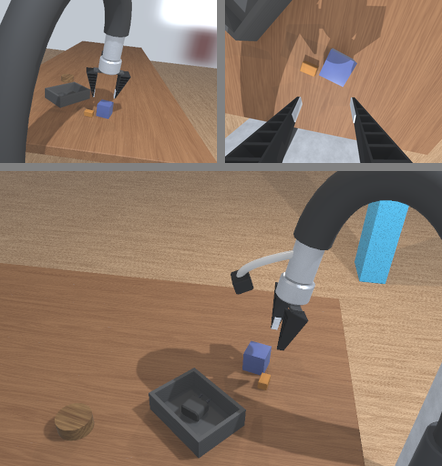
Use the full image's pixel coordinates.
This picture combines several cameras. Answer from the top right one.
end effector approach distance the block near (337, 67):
43 mm
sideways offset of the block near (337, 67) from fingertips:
right by 16 mm
